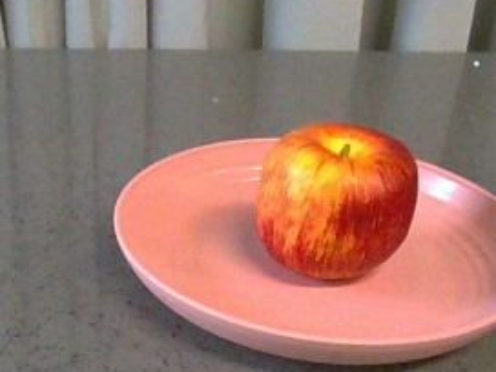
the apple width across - 6.8 centimeters
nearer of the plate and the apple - The apple
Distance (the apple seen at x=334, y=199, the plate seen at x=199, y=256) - 7.7 centimeters
